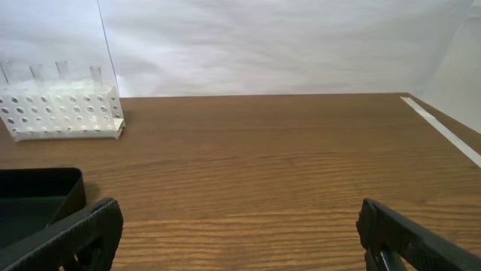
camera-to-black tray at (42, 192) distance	31.8 centimeters
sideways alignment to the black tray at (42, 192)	left by 27.0 centimeters
